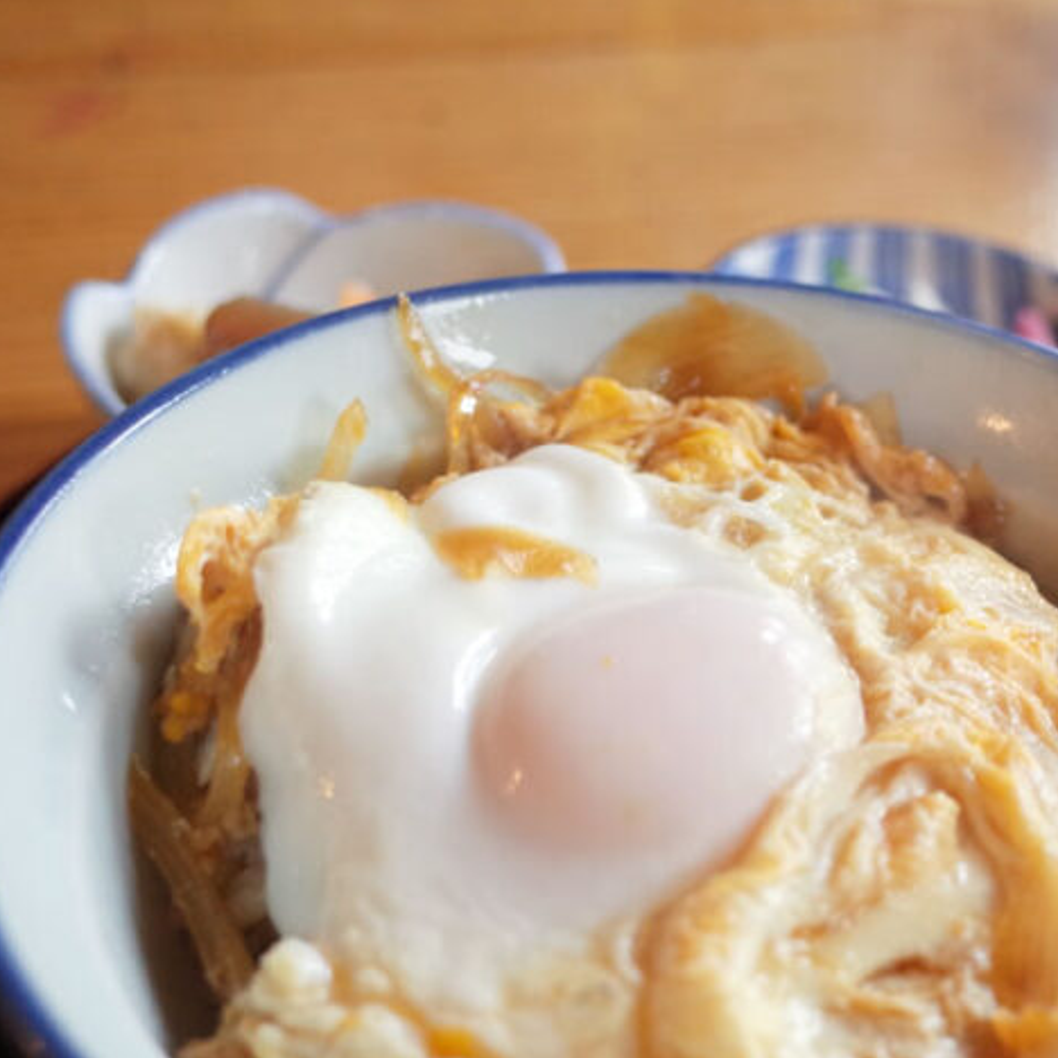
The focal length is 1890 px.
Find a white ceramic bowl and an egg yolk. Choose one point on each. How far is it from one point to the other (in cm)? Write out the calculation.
White ceramic bowl: pixel (288, 267), depth ≈ 41.4 cm
Egg yolk: pixel (645, 722), depth ≈ 23.5 cm
Offset across the image ≈ 13.1 cm
Depth offset = 41.4 − 23.5 = 17.9 cm
Straight-line distance = √(offset across the image² + depth offset²) = √(13.1² + 17.9²) = 22.2 cm
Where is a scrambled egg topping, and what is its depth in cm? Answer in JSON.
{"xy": [812, 973], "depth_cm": 21.9}
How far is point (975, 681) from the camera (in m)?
0.25
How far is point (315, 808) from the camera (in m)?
0.23
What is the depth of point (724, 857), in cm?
22.8
